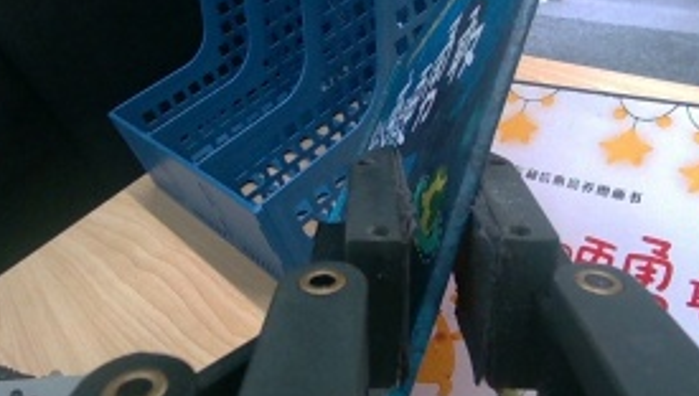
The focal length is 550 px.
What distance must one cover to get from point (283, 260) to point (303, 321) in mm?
301

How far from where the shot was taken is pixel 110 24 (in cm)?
116.8

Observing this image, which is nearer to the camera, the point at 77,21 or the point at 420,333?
the point at 420,333

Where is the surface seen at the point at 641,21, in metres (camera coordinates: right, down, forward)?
(0.945, -0.570, 1.693)

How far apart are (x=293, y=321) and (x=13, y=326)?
0.485m

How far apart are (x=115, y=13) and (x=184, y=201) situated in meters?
0.855

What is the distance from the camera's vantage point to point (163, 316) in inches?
16.53

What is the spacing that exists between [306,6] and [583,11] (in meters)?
1.726

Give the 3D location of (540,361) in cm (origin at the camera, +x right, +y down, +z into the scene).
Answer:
(2.7, 2.3, 7.8)

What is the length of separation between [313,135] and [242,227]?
10.3 cm

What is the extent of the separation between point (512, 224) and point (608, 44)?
1.866m

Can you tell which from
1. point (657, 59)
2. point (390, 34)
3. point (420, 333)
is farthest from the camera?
point (657, 59)

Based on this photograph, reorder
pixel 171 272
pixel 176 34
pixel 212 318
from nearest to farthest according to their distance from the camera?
1. pixel 212 318
2. pixel 171 272
3. pixel 176 34

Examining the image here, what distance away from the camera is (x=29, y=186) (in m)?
1.168

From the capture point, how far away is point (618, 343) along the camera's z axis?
0.060 m

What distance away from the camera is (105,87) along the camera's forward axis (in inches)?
47.65

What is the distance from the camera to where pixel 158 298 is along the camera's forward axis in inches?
17.19

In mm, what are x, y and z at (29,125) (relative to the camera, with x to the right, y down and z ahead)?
(-638, -147, 1130)

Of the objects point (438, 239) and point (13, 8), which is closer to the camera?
point (438, 239)

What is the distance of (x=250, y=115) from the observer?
50.0 centimetres

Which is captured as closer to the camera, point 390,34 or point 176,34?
point 390,34

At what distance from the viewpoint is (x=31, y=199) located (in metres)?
1.179

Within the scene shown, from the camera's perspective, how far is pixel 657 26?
1.668m
